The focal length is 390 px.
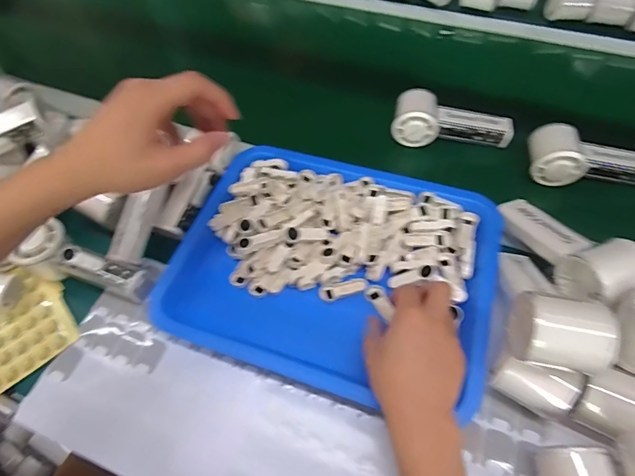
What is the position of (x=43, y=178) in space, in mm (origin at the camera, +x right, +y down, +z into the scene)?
(-189, -41, 268)

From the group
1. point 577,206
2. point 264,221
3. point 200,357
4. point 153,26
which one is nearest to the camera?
point 200,357

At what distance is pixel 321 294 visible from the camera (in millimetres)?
419

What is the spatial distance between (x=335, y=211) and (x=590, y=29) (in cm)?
62.3

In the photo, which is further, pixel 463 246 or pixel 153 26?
pixel 153 26

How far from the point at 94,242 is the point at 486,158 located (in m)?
0.552

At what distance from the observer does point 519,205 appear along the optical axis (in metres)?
0.447

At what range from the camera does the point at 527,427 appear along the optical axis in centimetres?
35.0

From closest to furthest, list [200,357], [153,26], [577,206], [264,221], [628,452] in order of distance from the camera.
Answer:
1. [628,452]
2. [200,357]
3. [264,221]
4. [577,206]
5. [153,26]

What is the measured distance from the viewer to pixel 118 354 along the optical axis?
40.7 centimetres

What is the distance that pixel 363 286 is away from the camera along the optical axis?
0.421m

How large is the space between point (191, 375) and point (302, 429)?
0.125 meters

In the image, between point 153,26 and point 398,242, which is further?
point 153,26

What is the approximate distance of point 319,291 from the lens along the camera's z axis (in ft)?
1.382

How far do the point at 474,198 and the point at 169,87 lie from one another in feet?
1.138

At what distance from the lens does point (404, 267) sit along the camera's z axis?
419 millimetres

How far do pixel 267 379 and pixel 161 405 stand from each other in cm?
10.5

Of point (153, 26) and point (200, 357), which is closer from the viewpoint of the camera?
point (200, 357)

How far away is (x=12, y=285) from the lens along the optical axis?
1.402 feet

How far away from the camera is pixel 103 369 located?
40.0cm

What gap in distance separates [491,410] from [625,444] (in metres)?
0.099

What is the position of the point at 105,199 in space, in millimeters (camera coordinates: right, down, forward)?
(-240, -43, 439)

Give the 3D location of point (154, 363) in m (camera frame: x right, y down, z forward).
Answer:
(-0.168, 0.129, 0.400)
